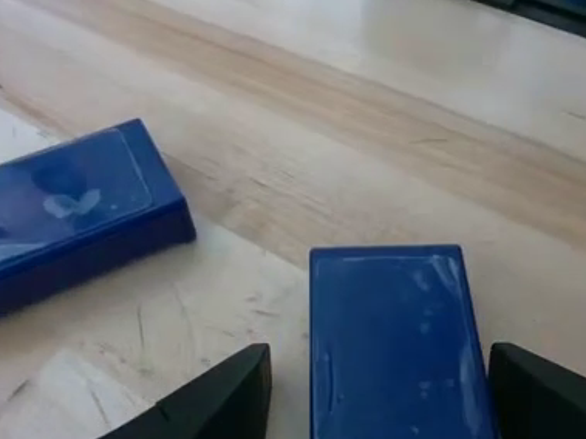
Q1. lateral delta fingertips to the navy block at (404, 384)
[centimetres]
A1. 0.2 cm right

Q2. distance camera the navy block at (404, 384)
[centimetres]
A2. 9.3 cm

